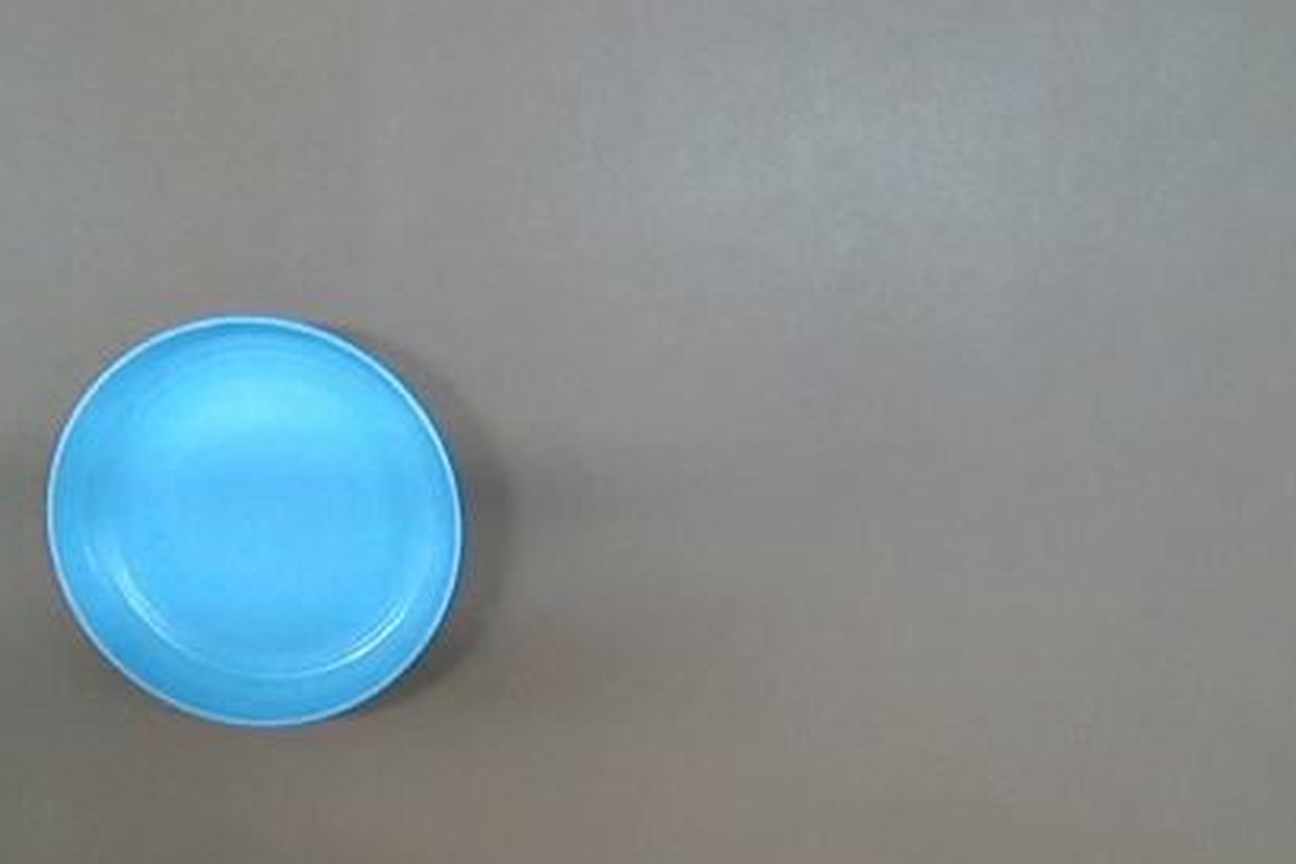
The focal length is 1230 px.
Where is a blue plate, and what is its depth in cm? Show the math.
Location: (255, 509)
Opposite edges: (49, 522), (459, 522)
Apparent size = 459 − 49 = 410 px
Actual size ≈ 19.5 cm
Depth = focal length × actual size ÷ apparent size = 1230 × 19.5 ÷ 410 = 58.5 cm
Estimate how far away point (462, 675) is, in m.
0.618
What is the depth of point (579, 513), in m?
0.604
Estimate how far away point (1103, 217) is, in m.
0.579
